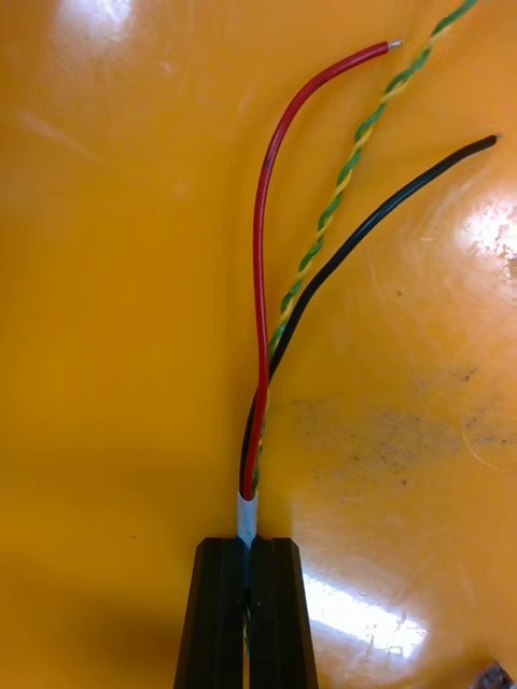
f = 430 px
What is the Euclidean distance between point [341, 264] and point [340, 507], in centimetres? approx. 5.5cm
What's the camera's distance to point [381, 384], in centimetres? approx. 9.0cm
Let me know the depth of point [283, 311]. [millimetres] approx. 85mm
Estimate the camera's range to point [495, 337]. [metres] approx. 0.089m
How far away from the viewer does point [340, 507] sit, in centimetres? approx. 9.7cm
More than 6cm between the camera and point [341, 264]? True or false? true
